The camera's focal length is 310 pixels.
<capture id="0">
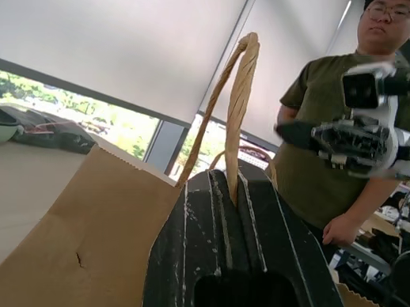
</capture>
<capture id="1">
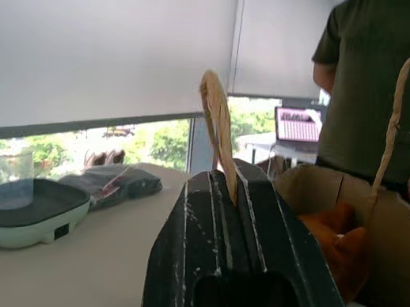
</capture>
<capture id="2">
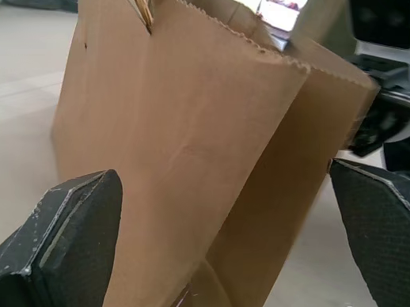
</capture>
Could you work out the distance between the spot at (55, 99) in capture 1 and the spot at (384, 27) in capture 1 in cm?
I'd say 95.8 cm.
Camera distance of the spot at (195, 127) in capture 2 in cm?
It's roughly 10.0 cm from the lens.
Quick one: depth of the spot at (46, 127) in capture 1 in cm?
The spot at (46, 127) in capture 1 sits about 80.7 cm away.
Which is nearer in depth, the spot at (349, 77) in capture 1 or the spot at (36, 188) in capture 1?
That would be the spot at (36, 188) in capture 1.
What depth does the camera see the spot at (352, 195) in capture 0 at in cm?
The camera is 98.7 cm from the spot at (352, 195) in capture 0.
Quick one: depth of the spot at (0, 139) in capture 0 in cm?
Around 54.0 cm.
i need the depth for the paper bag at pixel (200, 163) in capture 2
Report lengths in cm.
The paper bag at pixel (200, 163) in capture 2 sits about 10.0 cm away.
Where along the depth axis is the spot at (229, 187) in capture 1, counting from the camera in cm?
7.6 cm.
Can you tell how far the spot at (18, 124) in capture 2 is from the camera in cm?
About 27.3 cm from the camera.
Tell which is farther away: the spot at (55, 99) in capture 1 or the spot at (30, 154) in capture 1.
The spot at (55, 99) in capture 1, by depth.
